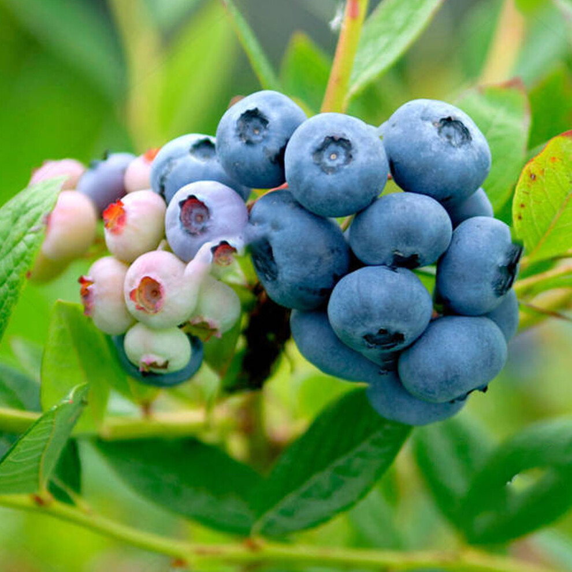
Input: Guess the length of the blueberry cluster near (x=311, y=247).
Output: I'd put the blueberry cluster near (x=311, y=247) at 6.3 cm.
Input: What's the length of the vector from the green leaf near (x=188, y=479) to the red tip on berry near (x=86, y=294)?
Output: About 5.3 cm apart.
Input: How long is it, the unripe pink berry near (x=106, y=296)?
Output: I'd say 1.1 cm.
